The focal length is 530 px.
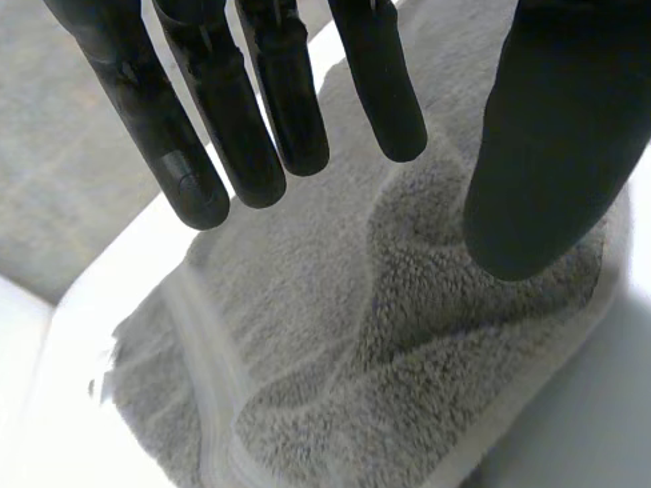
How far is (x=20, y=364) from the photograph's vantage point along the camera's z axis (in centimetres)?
61.8

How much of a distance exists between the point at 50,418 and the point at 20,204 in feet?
1.02

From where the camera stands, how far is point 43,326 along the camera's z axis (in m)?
0.69

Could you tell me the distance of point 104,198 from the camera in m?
0.72

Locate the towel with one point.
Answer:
(364,368)

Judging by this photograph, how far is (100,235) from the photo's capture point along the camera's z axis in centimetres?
73.8

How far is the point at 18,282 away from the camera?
0.73 meters

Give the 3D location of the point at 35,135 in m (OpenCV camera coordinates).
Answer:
(-0.360, -0.136, 0.664)

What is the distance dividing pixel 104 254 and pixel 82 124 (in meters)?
0.18

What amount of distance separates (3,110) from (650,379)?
717mm

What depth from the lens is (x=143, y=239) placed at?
66.0cm

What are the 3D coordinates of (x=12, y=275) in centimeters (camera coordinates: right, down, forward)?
(-42.1, 4.2, 72.4)

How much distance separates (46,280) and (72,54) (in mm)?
309

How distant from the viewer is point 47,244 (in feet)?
2.37

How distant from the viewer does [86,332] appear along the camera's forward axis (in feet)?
1.95
